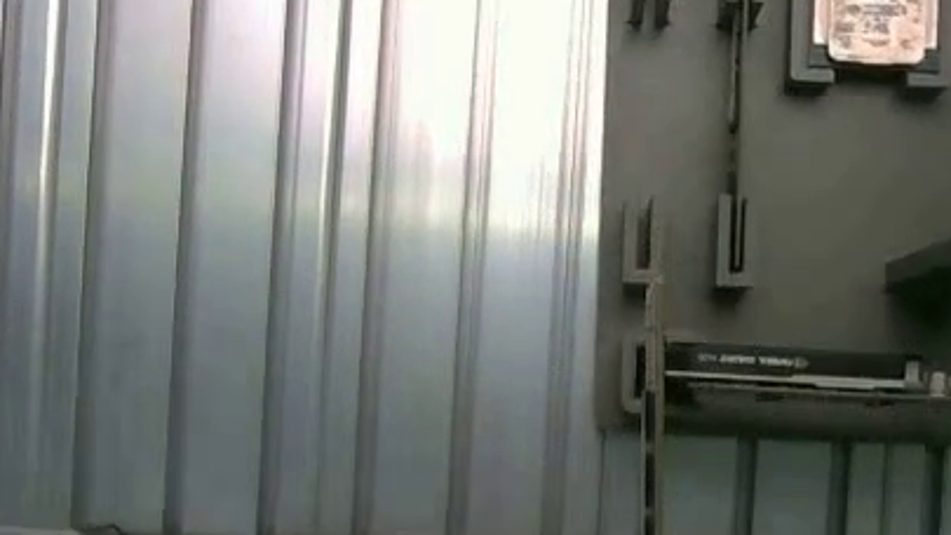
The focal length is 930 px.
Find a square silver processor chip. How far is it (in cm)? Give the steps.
Pixel: (879, 3)
Edges: (825, 9), (933, 9)
Span in pixels = 933 − 825 = 108 px
True span ≈ 4.3 cm
Distance from the camera = focal length × true span / span in pixels = 930 × 4.3 / 108 = 37.0 cm
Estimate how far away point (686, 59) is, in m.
0.38
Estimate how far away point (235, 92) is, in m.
0.38
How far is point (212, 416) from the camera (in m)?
0.38
